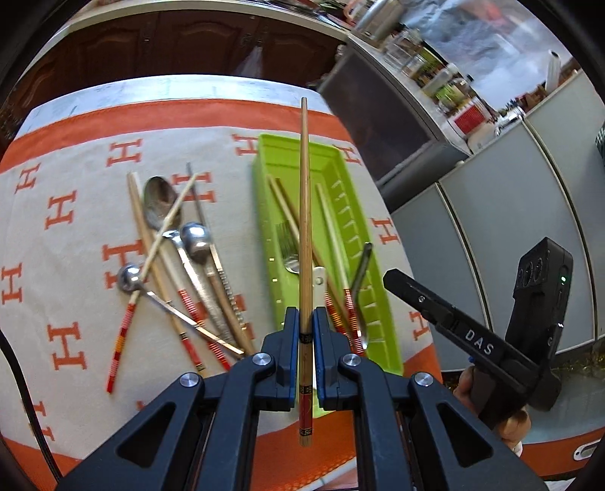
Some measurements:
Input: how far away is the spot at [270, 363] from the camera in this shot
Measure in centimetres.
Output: It's 7.8 cm away.
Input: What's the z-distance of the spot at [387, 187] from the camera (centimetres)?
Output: 68.6 cm or so.
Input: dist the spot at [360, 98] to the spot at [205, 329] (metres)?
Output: roughly 0.864 m
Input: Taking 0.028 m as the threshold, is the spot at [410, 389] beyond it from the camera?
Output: yes
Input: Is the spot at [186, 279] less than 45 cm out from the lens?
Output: yes
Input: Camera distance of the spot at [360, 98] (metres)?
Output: Its depth is about 0.683 m.
